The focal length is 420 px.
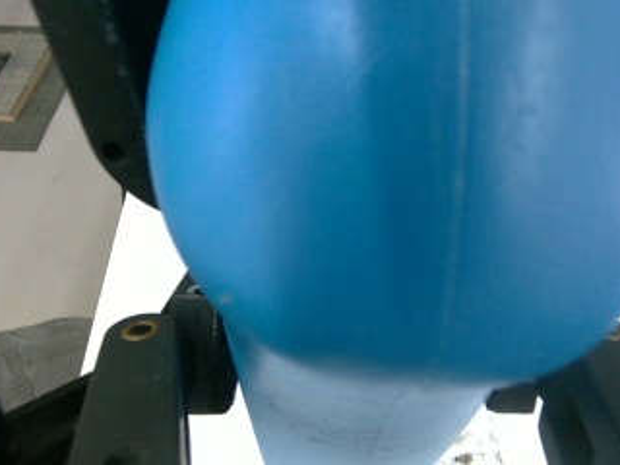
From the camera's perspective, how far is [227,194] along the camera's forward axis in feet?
0.150

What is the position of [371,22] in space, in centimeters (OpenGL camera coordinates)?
(0.6, 2.0, -3.9)

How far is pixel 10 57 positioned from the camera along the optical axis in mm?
1393

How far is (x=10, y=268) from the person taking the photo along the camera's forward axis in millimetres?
1041

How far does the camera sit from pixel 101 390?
0.059 metres

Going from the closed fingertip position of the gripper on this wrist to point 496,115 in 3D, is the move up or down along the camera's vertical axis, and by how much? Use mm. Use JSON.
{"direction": "up", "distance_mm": 18}

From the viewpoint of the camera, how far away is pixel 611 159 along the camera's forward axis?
4.3cm

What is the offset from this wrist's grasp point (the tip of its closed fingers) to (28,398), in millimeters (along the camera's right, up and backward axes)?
(-253, -138, -250)

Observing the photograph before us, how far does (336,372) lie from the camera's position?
2.14 inches

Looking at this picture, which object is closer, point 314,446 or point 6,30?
point 314,446

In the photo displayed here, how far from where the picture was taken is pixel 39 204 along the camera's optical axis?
1134mm

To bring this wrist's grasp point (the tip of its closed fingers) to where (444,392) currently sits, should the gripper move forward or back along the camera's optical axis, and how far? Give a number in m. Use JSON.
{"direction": "back", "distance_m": 0.054}

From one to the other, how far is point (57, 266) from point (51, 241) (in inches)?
3.14

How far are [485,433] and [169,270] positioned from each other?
9.31 inches

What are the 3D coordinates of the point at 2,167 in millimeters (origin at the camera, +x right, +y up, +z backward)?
(-881, 187, -1194)

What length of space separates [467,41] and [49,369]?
17.44 inches

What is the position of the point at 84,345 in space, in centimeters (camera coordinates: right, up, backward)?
(-21.5, -10.8, -39.8)

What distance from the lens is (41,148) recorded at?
1232mm

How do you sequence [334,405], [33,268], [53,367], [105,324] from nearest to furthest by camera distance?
[334,405] < [105,324] < [53,367] < [33,268]

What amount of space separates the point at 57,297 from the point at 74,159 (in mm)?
429

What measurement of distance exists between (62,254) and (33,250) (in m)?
0.080

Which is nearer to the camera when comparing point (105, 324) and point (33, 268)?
point (105, 324)

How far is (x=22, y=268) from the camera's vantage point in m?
1.040

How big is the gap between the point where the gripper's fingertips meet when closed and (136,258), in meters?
0.248

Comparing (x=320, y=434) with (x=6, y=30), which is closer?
(x=320, y=434)

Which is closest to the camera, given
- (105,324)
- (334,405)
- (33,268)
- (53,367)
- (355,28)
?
(355,28)

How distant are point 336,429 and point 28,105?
1.594 metres
